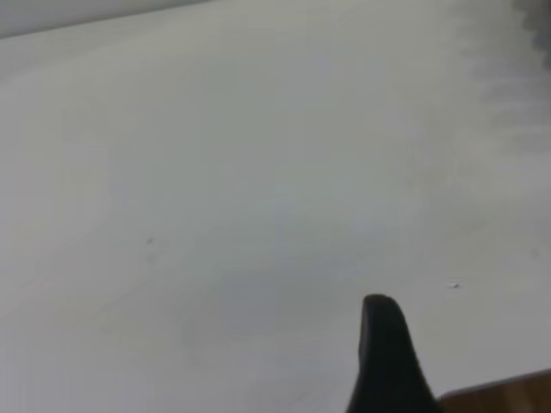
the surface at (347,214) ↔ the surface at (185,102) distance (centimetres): 20.4
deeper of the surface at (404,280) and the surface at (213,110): surface at (213,110)
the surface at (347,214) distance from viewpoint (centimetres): 46.1
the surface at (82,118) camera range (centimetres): 52.4
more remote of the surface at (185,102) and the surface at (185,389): surface at (185,102)
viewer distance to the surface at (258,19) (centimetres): 59.4
